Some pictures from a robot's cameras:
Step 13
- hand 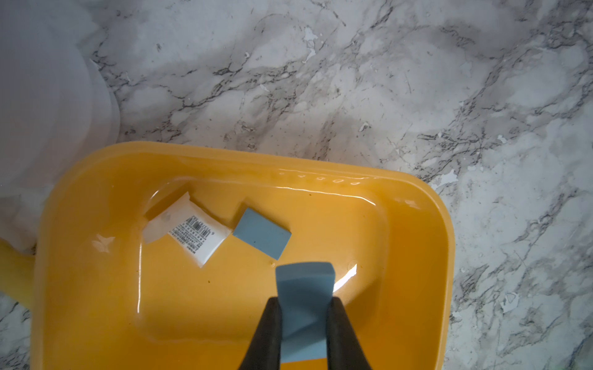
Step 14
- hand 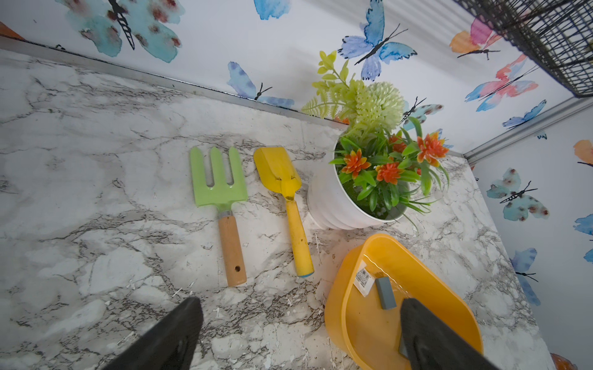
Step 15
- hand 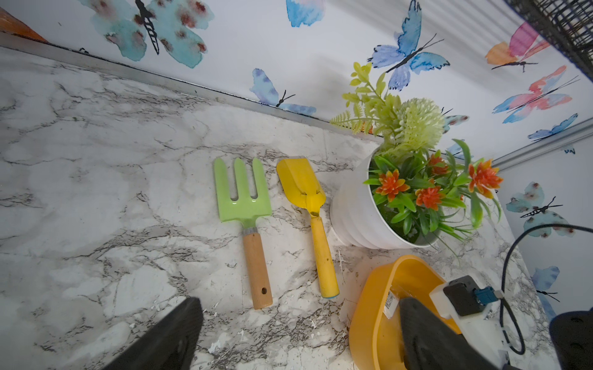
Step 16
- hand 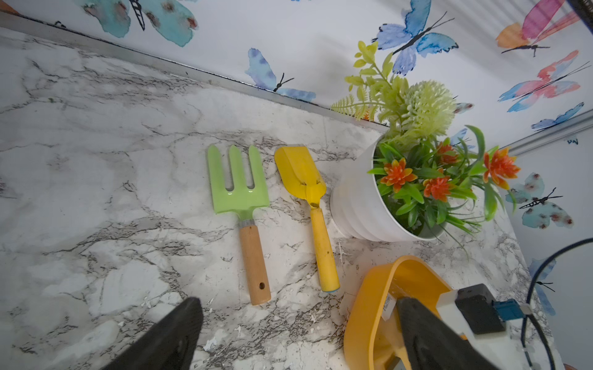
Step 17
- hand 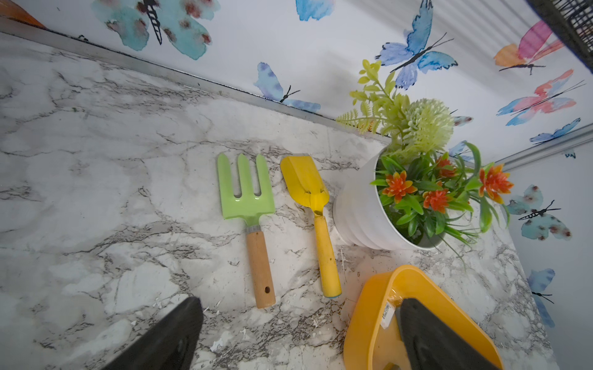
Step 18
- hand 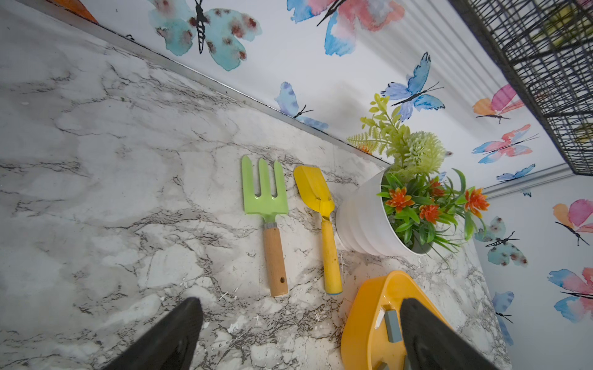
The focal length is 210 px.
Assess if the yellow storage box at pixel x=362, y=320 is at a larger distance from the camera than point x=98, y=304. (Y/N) Y
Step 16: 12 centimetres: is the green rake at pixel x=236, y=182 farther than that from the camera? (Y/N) Y
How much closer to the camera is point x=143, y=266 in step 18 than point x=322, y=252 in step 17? 6.9 centimetres
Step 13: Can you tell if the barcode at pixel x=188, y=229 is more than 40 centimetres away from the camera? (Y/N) N
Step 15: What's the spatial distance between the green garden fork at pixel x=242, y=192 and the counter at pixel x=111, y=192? approx. 14.3 centimetres
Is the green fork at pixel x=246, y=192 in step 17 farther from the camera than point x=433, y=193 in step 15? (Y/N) Y
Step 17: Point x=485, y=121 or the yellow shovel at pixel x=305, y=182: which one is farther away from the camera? point x=485, y=121
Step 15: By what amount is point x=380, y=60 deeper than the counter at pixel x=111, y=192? approx. 10.4 centimetres
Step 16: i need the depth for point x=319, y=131 approx. 37.5 centimetres
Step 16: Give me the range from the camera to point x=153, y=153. approx. 24.6 centimetres
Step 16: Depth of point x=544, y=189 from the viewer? approx. 57.8 centimetres
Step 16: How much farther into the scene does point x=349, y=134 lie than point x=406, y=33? approx. 9.9 centimetres
